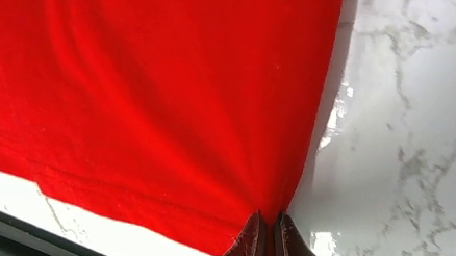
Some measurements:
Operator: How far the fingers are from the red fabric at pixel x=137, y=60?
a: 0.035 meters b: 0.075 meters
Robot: b
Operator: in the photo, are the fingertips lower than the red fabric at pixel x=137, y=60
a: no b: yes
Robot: b
